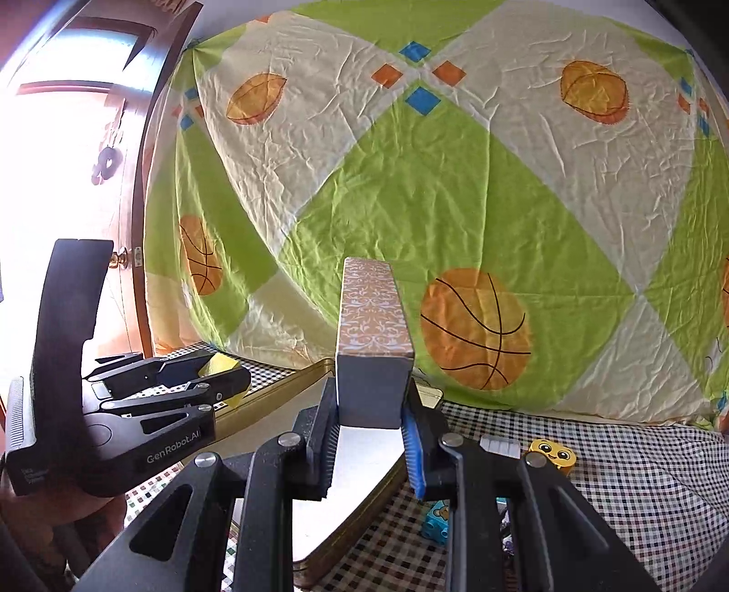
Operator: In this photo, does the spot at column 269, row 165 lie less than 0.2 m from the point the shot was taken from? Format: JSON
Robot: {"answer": false}
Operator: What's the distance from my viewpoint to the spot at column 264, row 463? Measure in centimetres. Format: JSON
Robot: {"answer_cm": 6.5}
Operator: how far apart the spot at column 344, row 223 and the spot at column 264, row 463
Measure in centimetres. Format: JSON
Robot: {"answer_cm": 33.8}
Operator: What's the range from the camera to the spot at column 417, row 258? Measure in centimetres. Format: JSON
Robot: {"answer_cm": 34.0}
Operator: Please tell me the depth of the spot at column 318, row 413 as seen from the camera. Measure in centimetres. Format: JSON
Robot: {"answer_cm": 9.2}
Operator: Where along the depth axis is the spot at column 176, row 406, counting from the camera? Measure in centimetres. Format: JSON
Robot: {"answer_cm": 11.6}
